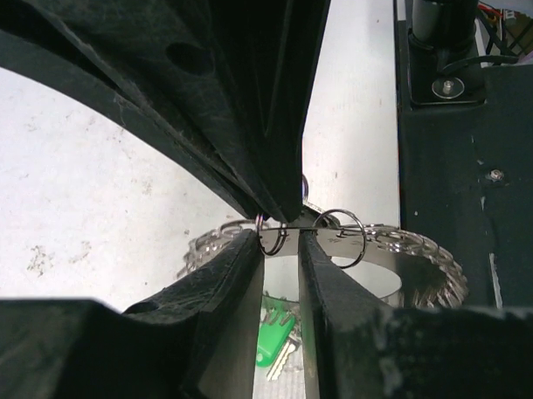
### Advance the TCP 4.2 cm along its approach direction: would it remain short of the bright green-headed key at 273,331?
no

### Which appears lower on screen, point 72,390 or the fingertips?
point 72,390

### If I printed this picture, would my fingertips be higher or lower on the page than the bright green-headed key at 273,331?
higher

